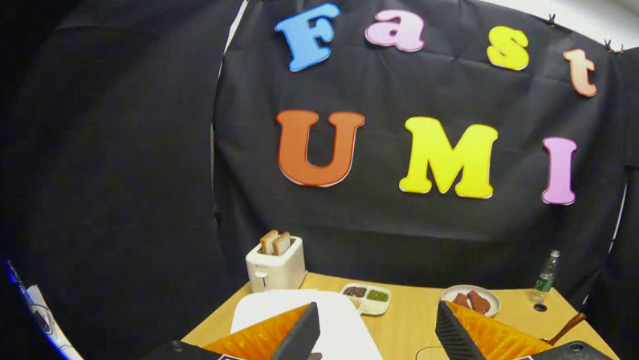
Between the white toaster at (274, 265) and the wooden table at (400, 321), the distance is 14.8 inches.
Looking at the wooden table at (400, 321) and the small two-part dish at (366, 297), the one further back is the small two-part dish.
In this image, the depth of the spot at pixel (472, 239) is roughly 30.0 inches.
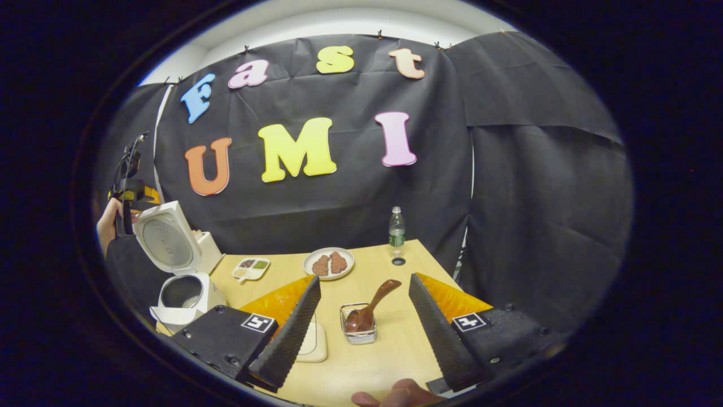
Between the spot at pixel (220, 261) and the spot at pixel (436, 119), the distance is 54.0 inches.
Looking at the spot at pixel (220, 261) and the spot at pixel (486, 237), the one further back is the spot at pixel (486, 237).
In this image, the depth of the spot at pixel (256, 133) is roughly 26.5 inches.
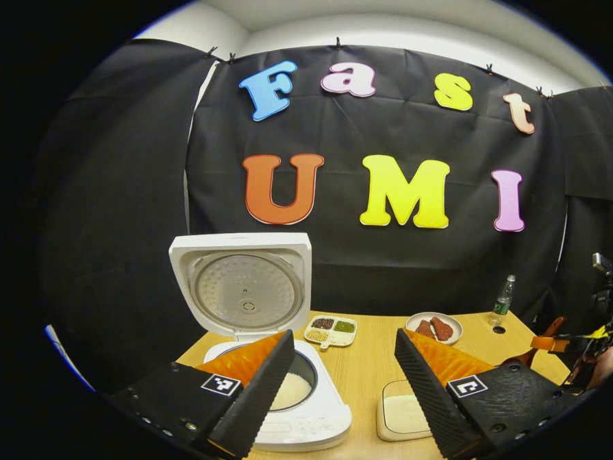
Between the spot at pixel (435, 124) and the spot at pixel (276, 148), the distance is 24.5 inches.
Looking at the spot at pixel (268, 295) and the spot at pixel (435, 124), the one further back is the spot at pixel (435, 124).
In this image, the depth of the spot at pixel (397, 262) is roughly 29.6 inches.
